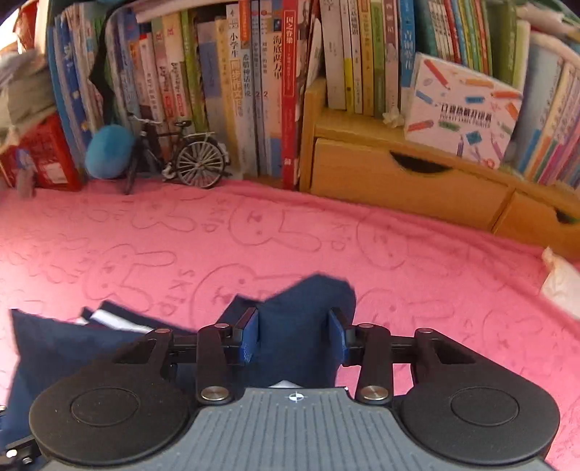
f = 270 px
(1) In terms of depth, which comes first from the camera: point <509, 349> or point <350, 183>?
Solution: point <509, 349>
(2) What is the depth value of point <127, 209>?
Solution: 29.5 centimeters
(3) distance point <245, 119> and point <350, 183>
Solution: 14.6 centimeters
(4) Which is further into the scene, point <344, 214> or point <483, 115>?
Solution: point <344, 214>
